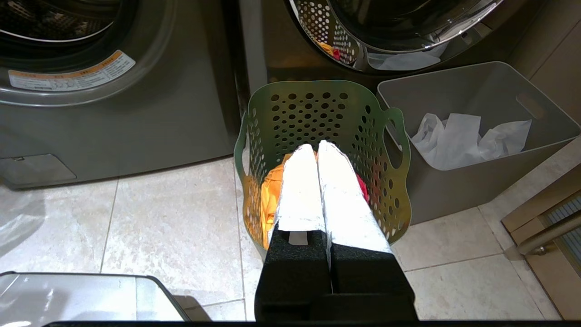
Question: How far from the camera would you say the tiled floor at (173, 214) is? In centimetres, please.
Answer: 78.9 cm

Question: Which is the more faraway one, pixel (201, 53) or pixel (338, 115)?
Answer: pixel (338, 115)

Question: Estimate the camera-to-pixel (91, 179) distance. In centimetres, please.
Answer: 81.5 cm

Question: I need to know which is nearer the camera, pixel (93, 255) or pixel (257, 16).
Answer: pixel (257, 16)

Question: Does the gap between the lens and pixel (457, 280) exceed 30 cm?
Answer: yep

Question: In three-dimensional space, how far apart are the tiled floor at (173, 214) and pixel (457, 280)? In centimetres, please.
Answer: 74.2 cm

